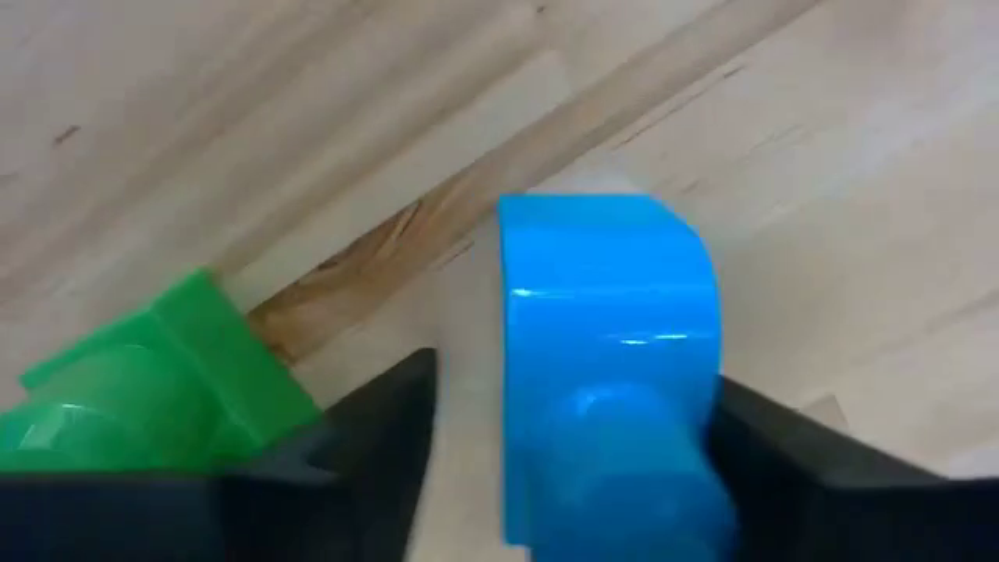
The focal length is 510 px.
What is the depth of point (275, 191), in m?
0.097
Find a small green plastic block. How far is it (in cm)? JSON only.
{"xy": [167, 395], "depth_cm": 8.6}
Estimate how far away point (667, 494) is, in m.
0.061
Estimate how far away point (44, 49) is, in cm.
8.5
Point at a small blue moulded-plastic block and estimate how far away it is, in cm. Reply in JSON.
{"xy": [615, 494], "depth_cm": 6.2}
